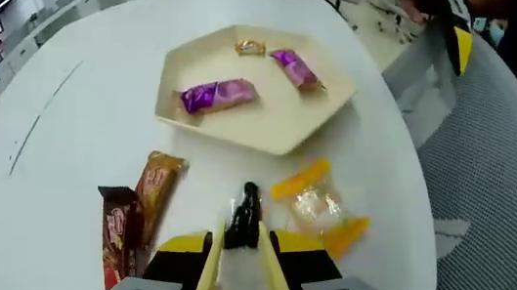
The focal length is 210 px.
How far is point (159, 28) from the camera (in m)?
0.361
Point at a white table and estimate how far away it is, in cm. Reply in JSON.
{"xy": [76, 117], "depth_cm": 22.7}
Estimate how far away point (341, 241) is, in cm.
12.1
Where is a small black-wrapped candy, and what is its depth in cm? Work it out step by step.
Position in the image: (245, 208)
Edge pixels: (232, 214), (261, 218)
Size in the image = sqrt((261 - 232)**2 + (218 - 214)**2) = 29 px
Physical size ~ 2.2 cm
Depth = focal length * physical size / size in the image = 210 * 2.2 / 29 = 15.9 cm
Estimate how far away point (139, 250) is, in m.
0.129
